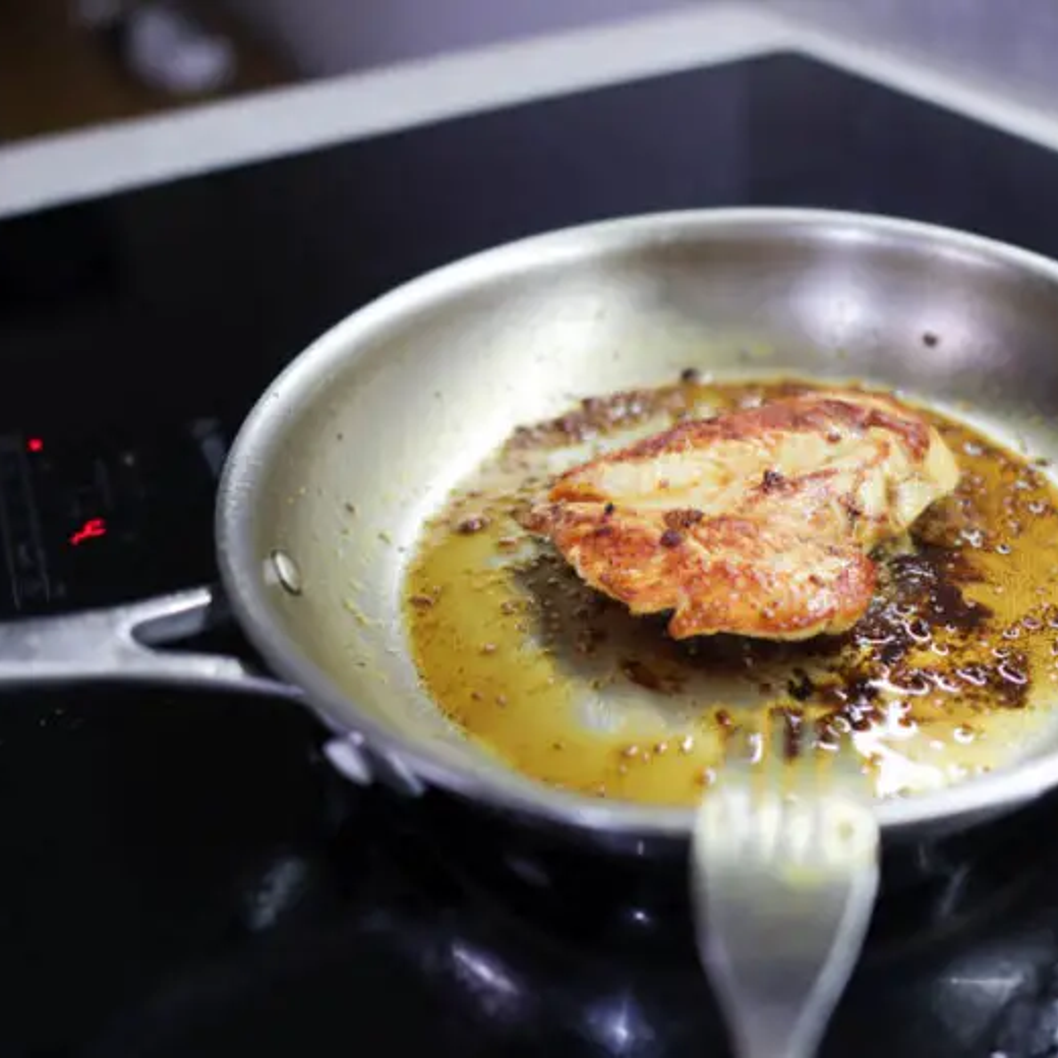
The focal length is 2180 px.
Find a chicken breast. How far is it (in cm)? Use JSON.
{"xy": [749, 513], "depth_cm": 58.1}
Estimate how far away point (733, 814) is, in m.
0.47
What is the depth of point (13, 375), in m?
0.70
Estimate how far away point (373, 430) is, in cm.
63.1
